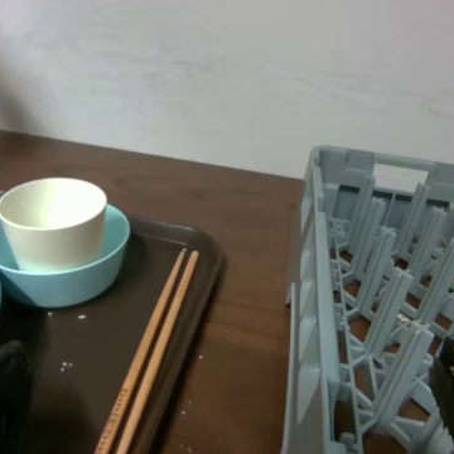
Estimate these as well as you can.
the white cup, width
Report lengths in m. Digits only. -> 0.065
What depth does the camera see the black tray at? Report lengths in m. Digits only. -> 0.305
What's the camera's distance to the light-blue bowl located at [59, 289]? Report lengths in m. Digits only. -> 0.304
